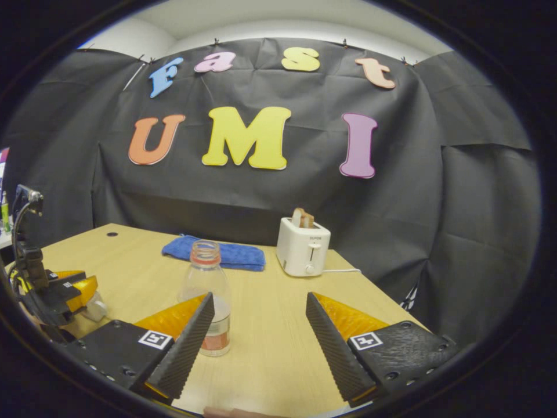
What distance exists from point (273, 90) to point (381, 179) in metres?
0.643

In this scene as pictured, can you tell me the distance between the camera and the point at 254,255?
2.001ft

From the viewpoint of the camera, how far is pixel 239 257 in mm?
576

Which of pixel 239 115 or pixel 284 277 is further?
pixel 239 115

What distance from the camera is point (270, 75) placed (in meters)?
0.668

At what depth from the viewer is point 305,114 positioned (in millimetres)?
680

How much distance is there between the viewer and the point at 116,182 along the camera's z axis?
0.696 metres

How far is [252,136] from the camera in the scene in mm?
704

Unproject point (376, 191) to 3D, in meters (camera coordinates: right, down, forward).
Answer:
(0.406, -0.081, 0.683)

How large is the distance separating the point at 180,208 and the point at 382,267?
948 mm

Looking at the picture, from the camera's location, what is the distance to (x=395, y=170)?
644 mm

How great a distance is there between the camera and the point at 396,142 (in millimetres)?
623

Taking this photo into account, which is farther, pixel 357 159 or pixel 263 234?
pixel 263 234

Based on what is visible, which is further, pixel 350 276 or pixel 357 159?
pixel 357 159

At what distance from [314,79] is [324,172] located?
1.747 ft

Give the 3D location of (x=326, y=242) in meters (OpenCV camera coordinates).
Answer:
(0.146, 0.112, 0.532)

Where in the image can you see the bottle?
[219, 308]

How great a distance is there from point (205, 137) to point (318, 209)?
600mm
